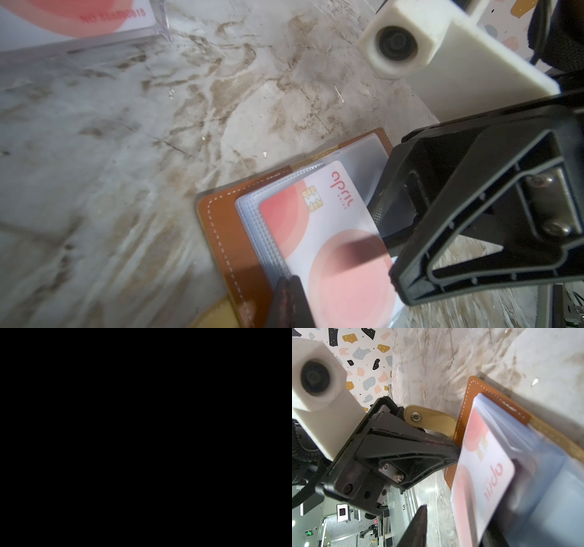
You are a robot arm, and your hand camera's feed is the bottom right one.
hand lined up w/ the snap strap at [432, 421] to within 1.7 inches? yep
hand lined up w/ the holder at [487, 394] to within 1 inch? nope
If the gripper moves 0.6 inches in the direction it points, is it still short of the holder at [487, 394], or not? yep
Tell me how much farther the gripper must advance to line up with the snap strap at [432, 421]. 7.4 centimeters
